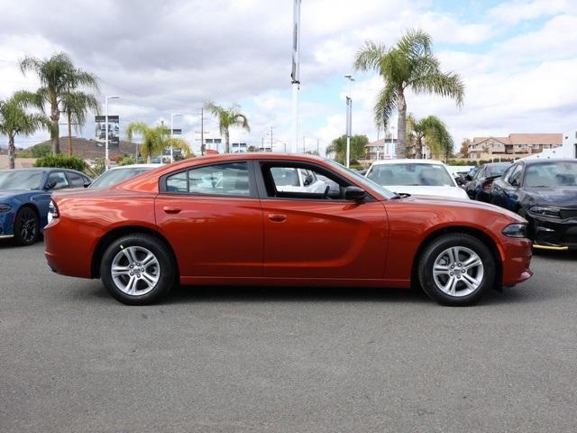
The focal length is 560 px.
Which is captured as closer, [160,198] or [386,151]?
[160,198]

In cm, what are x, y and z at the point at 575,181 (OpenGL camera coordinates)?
(463, 56, -910)

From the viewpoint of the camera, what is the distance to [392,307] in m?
5.51

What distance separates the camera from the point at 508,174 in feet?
34.7

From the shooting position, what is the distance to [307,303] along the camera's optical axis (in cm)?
566

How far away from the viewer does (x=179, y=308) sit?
5516 millimetres

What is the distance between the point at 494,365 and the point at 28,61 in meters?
31.4

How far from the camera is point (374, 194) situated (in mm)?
5582

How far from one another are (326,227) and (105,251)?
2.22 m

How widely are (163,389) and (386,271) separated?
2627 millimetres

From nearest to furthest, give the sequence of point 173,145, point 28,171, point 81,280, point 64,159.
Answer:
point 81,280 < point 28,171 < point 64,159 < point 173,145

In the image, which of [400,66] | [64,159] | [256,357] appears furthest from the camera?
[64,159]

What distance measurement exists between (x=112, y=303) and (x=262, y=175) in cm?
200

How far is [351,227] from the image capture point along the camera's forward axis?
17.8 ft

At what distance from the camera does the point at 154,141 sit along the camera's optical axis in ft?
154

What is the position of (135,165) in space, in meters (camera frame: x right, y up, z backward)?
(-3.06, 1.02, -11.28)

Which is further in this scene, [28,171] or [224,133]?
[224,133]

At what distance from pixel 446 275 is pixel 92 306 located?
3.51 metres

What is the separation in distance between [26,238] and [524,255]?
830 cm

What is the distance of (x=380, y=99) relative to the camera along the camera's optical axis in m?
23.1

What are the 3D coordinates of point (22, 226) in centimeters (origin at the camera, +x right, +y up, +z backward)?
(-469, -18, -992)

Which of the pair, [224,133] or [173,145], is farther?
[173,145]

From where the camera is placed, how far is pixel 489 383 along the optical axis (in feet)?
11.9
